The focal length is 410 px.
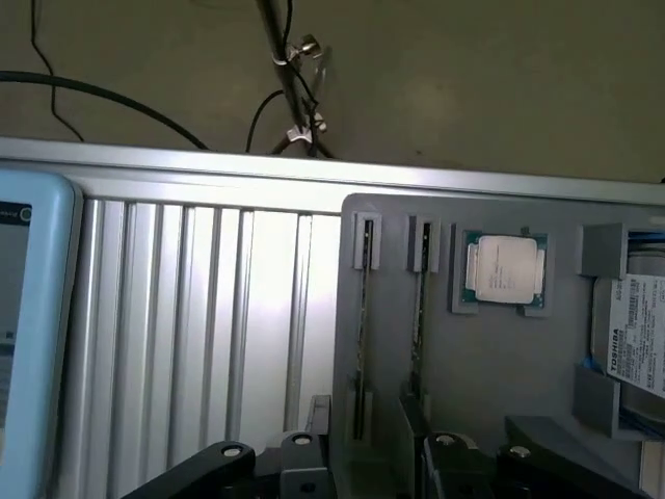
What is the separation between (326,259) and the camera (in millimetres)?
279

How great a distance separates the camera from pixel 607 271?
245 mm

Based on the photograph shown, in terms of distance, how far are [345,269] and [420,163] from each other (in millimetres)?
934

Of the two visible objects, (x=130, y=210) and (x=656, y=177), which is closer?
(x=130, y=210)

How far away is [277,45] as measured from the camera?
41.8 cm

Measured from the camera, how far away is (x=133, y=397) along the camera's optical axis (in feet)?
0.916

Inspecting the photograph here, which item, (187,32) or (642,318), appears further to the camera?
(187,32)

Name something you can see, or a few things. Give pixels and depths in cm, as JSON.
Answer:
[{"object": "grey tray", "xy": [488, 365], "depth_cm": 27.2}, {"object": "ram stick", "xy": [361, 323], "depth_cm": 26.4}]

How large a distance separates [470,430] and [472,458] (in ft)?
0.646

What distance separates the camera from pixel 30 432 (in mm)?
242

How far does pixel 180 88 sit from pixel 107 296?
40.57 inches

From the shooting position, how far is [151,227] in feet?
0.918

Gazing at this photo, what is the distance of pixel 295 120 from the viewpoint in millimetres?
673

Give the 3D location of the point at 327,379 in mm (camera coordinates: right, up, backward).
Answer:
(-3, -86, -278)

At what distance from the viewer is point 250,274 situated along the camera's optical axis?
0.281m

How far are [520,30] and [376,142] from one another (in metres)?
0.525

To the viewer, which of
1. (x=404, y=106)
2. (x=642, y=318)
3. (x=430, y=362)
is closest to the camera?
(x=642, y=318)

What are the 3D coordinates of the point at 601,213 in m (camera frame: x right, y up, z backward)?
(0.183, 0.028, -0.275)
